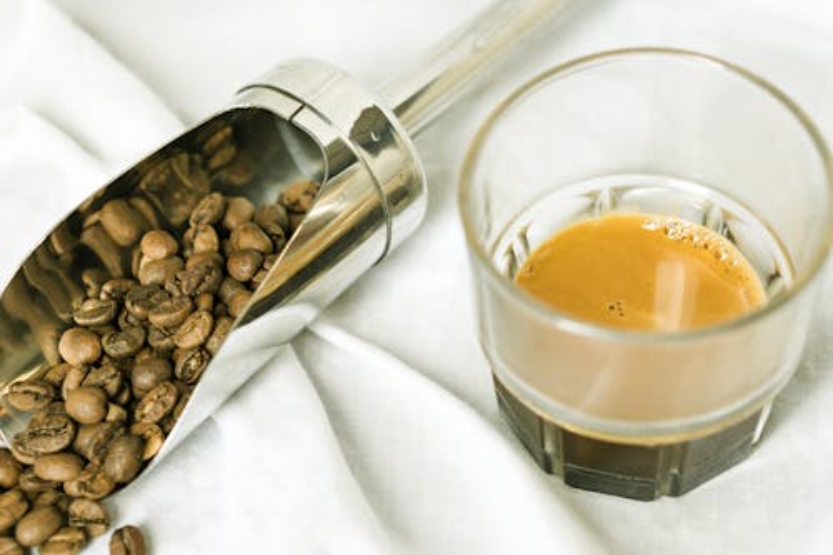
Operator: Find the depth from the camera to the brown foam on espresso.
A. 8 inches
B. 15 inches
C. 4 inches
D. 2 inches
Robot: B
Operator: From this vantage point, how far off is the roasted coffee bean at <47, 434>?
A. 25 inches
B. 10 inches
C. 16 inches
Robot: C
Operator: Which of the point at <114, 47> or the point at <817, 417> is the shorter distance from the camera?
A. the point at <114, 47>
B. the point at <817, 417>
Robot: B
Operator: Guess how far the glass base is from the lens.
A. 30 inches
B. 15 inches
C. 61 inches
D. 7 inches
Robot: B
